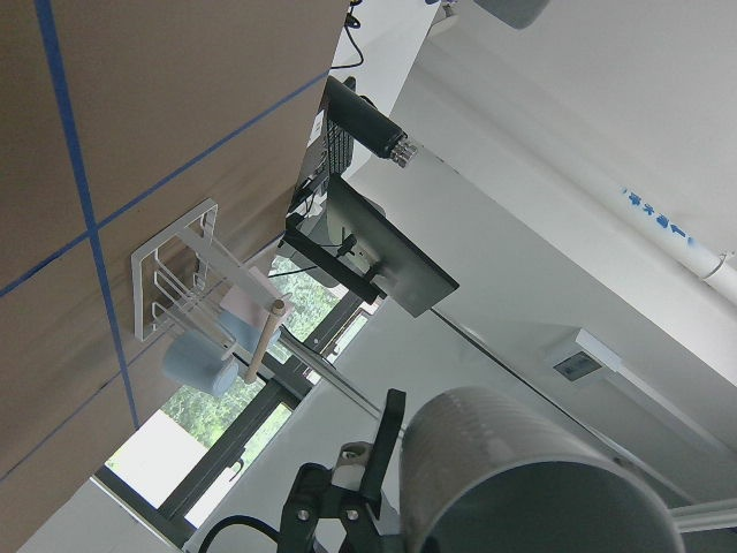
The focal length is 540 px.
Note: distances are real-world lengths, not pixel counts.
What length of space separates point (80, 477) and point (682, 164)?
8.676 feet

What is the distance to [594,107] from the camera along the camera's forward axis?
8.317ft

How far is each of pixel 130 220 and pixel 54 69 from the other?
23.0cm

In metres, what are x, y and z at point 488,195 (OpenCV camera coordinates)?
(0.521, -0.366, 2.328)

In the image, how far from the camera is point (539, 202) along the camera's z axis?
7.863 feet

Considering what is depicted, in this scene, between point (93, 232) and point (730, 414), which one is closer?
point (93, 232)

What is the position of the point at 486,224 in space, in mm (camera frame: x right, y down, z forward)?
(534, -252, 2434)

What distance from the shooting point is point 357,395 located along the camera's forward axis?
134.9 centimetres

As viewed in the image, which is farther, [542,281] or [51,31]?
[542,281]

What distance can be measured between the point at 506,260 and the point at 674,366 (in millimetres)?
867

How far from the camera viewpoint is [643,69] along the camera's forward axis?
7.575 feet

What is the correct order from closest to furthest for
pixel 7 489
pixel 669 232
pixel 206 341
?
pixel 206 341 → pixel 7 489 → pixel 669 232

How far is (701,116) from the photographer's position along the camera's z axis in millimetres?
2300

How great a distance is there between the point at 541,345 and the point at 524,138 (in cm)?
104.8

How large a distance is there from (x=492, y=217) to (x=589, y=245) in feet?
1.446

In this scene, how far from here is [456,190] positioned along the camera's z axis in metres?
2.403

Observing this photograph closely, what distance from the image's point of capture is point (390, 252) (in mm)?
1072

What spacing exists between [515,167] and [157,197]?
6.931 feet

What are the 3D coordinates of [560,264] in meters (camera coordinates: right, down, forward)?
(0.839, -0.066, 2.349)

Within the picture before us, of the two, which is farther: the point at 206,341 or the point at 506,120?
the point at 506,120

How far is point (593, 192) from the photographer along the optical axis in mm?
2409

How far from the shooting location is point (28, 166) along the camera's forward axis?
0.398 meters

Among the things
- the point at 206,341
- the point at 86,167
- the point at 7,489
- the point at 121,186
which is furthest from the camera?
the point at 7,489
